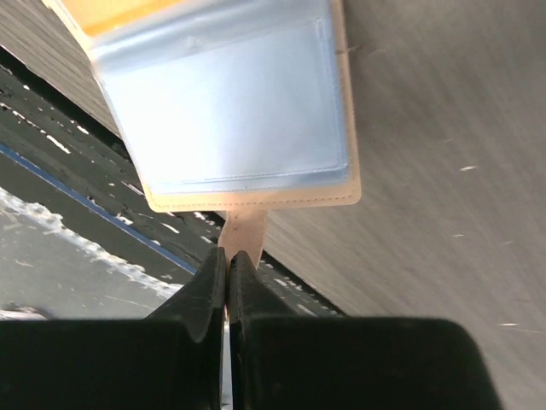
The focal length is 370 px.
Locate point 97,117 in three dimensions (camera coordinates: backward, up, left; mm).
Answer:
(-179, 44, 89)

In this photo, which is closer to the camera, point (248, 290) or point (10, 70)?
point (248, 290)

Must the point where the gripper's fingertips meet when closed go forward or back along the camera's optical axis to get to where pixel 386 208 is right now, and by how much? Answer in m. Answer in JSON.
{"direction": "forward", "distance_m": 0.050}

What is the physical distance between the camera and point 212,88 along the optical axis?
0.15m

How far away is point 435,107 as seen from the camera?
0.488 feet

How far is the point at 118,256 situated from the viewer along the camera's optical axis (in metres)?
0.29

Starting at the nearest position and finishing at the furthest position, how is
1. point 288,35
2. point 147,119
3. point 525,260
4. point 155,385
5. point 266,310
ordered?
point 155,385, point 266,310, point 288,35, point 147,119, point 525,260

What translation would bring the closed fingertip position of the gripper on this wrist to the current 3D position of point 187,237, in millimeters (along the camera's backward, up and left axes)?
(-104, -2, 41)

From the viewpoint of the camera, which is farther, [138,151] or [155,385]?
[138,151]

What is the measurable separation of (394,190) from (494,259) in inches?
3.10

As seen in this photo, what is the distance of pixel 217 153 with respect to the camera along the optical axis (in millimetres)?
160

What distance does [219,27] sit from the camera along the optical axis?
13.5 centimetres

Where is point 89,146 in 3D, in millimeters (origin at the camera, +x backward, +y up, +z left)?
(-196, 33, 102)

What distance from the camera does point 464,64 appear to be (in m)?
0.13

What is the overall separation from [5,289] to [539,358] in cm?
53.9

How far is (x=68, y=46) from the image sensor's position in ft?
0.49

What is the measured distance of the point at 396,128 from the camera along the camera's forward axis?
0.522 feet

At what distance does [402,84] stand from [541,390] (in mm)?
356

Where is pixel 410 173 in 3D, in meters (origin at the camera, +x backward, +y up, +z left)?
(-0.177, 0.014, -0.063)

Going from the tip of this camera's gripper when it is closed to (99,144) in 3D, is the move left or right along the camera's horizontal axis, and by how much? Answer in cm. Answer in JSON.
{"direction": "left", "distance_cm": 7.7}

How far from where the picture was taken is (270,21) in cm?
12.8

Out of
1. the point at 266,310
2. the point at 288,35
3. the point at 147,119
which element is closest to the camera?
the point at 266,310

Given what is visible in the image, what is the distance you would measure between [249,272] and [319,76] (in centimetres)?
7.3

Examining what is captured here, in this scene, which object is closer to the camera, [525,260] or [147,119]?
[147,119]

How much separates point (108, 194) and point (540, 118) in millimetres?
222

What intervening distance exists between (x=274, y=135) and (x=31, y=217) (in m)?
0.22

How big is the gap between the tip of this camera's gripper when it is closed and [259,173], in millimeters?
37
